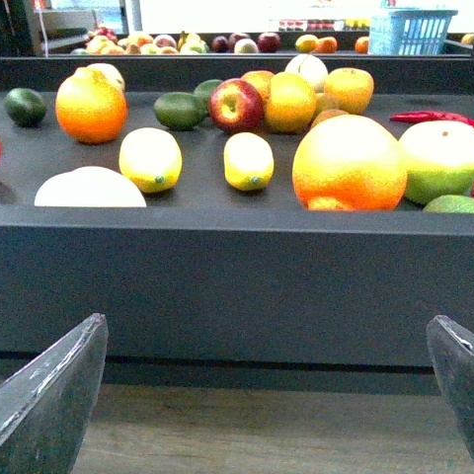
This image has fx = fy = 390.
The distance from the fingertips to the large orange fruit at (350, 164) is 21 centimeters.
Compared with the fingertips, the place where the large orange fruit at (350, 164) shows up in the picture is higher.
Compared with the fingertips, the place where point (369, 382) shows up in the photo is lower.
